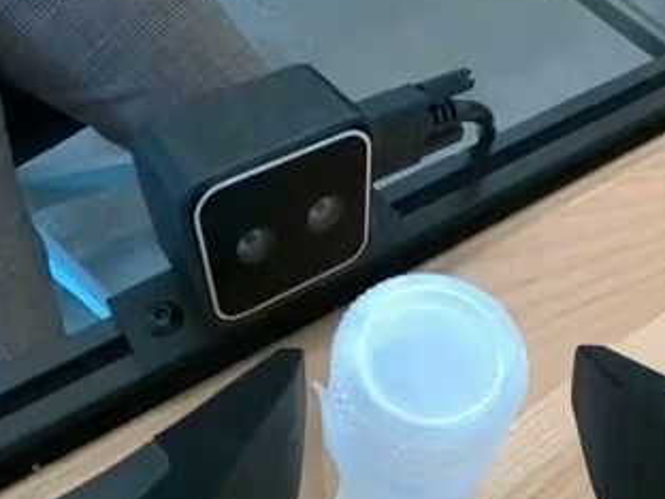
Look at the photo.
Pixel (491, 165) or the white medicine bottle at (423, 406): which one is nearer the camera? the white medicine bottle at (423, 406)
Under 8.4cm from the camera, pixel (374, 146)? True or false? false
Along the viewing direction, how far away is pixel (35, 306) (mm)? approx. 548mm
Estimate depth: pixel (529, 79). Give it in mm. approx. 1478mm
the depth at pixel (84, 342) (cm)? approx. 17.7cm
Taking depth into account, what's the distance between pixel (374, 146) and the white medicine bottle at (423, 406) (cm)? approx. 6.8cm
